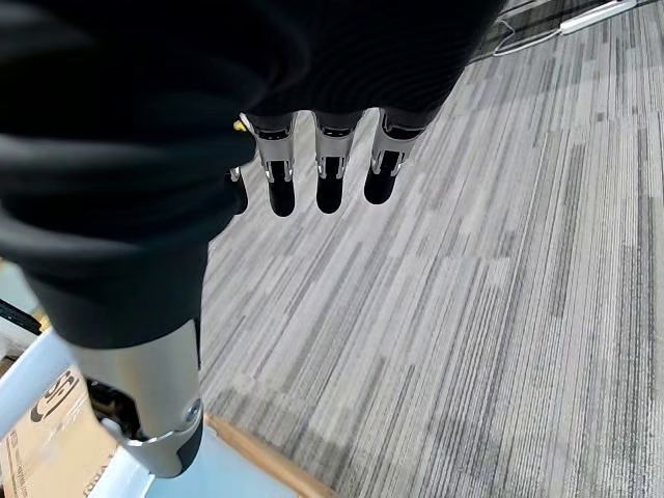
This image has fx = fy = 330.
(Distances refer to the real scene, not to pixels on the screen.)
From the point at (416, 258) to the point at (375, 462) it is 458 mm.
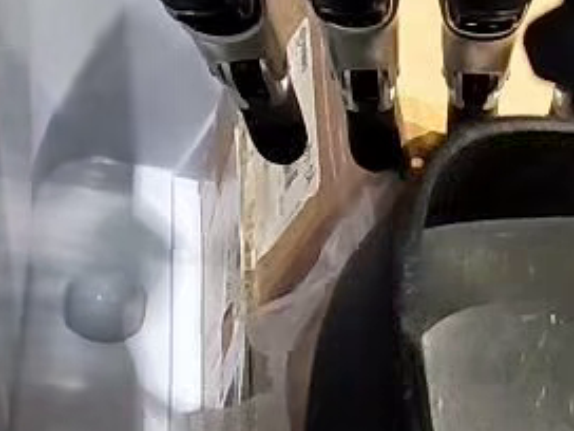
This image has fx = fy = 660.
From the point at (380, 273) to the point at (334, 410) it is 28 mm.
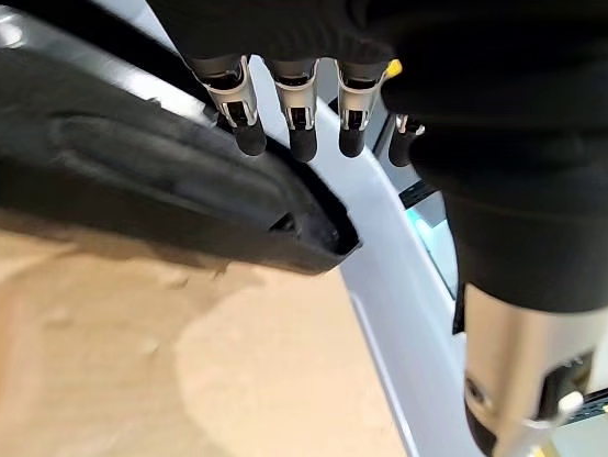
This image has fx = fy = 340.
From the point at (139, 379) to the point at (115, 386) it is 10 mm.
